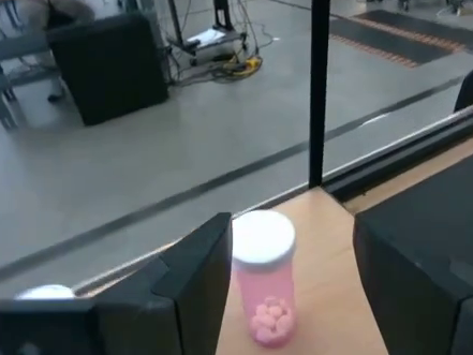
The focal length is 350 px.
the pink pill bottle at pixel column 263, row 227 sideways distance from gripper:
Left by 0.010 m.
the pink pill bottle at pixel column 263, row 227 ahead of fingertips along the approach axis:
0.019 m.
